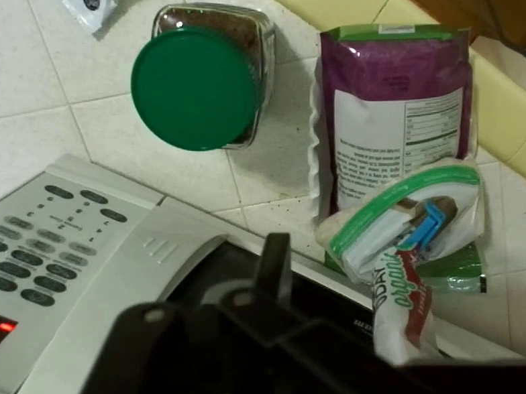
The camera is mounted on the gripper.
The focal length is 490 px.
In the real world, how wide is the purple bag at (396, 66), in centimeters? About 10.4 centimeters across.
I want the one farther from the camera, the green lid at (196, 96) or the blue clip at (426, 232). the blue clip
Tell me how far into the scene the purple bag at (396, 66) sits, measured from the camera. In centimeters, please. The depth is 31.3 centimeters.
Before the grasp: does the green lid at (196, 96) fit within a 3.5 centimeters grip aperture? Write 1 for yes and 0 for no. 0
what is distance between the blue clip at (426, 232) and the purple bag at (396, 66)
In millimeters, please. Approximately 108 millimeters.
